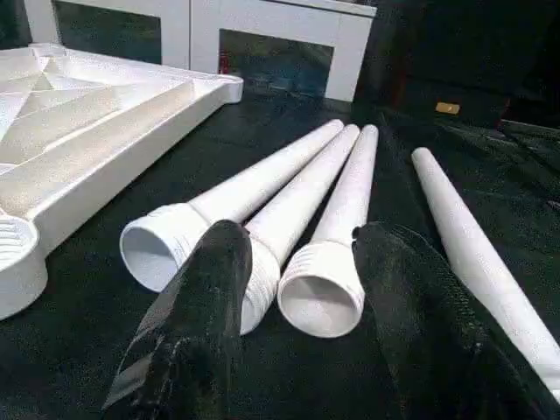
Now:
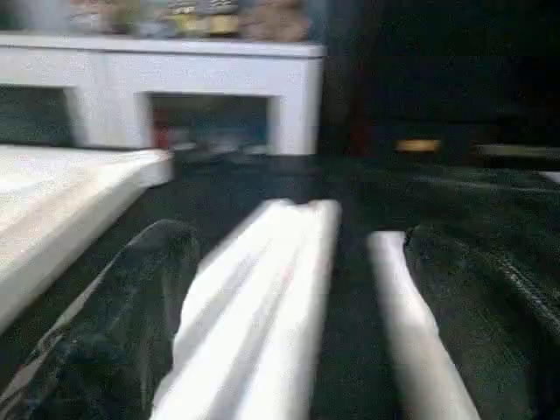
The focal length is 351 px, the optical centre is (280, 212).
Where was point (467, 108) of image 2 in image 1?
[494, 78]
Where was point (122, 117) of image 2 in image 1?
[198, 49]
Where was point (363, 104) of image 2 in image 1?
[404, 64]
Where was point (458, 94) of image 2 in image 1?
[488, 64]
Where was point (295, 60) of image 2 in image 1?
[353, 16]
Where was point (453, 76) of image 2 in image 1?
[487, 48]
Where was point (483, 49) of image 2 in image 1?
[518, 26]
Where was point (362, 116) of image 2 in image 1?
[401, 75]
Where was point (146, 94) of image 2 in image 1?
[222, 32]
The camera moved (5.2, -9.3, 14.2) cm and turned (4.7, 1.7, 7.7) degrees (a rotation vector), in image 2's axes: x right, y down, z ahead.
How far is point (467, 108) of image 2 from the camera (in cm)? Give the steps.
Same point in image 1: (494, 78)
Lens distortion: small
With the camera's turn undone = (494, 78) rotated by (-4.7, -1.7, -7.7) degrees = (457, 87)
Shift in y = 87 - 108 = -21 px
Pixels from centre = 87 - 212 = -125 px
Depth = (focal length * move down - pixels from centre * move ahead) / shift = (351 * (-9.3) - (-125) * 14.2) / (-21) = (-3264.3 - (-1775)) / (-21) = -1489.3 / (-21) = 70.9 cm
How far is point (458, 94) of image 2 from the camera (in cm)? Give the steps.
Same point in image 1: (488, 64)
Lens distortion: small
With the camera's turn undone = (488, 64) rotated by (-4.7, -1.7, -7.7) degrees = (449, 75)
Shift in y = 75 - 94 = -19 px
Pixels from centre = 75 - 212 = -137 px
Depth = (focal length * move down - pixels from centre * move ahead) / shift = (351 * (-9.3) - (-137) * 14.2) / (-19) = (-3264.3 - (-1945.4)) / (-19) = -1318.9 / (-19) = 69.4 cm
